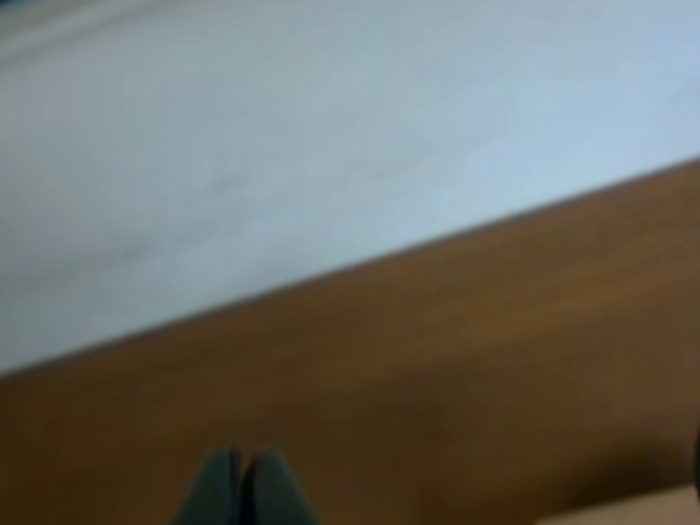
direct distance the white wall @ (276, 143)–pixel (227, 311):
0.231 m.
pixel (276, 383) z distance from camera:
0.690 m.
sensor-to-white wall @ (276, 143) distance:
0.626 m.
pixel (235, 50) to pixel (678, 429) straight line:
0.482 m.
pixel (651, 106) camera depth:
0.704 m.
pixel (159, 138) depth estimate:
0.592 m.
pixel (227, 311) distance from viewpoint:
0.764 m.
